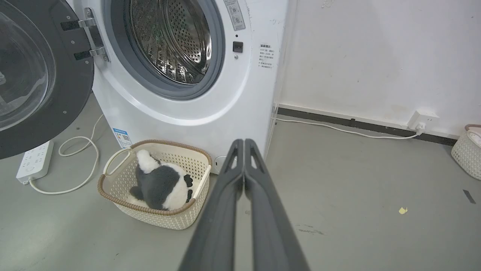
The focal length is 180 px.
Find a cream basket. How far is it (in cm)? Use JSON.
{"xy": [177, 153], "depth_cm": 64.7}
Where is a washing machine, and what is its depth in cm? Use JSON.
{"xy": [176, 59], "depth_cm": 74.2}
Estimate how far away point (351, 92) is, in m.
0.884
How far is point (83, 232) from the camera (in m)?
0.542
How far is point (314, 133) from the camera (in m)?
0.955
